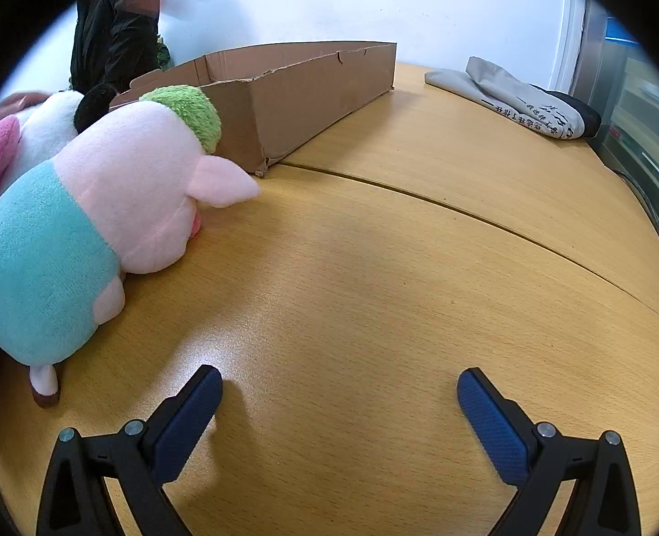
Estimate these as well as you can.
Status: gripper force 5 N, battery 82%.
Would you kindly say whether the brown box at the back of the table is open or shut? The brown box is open at the top.
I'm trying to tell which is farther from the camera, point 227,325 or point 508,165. point 508,165
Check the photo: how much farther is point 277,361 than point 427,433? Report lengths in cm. 2.2
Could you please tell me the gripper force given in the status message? 5 N
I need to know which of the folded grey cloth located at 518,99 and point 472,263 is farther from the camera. folded grey cloth located at 518,99
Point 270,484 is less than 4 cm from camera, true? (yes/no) No.
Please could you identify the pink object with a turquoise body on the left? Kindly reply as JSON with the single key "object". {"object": "plush toy"}
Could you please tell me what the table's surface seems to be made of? It seems to be made of wood or a wood-look laminate.
